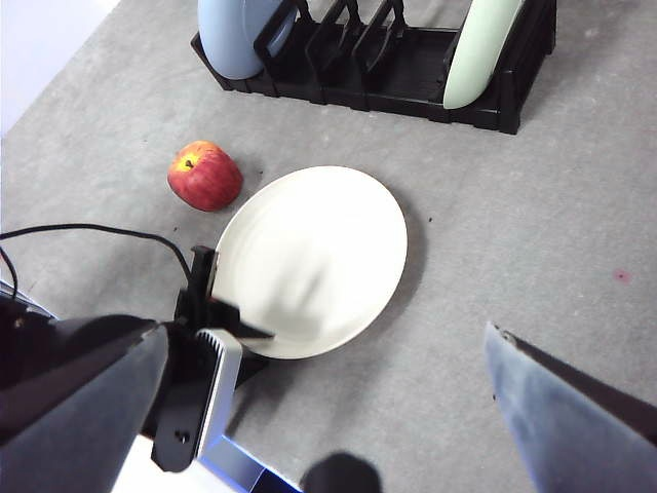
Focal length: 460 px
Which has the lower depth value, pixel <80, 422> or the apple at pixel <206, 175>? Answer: Pixel <80, 422>
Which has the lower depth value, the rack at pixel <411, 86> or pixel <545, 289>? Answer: Pixel <545, 289>
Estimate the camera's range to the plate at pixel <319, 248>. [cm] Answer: 46 centimetres
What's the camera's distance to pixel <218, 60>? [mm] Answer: 515 millimetres
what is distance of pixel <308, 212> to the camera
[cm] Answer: 49 centimetres
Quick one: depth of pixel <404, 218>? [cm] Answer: 44 centimetres
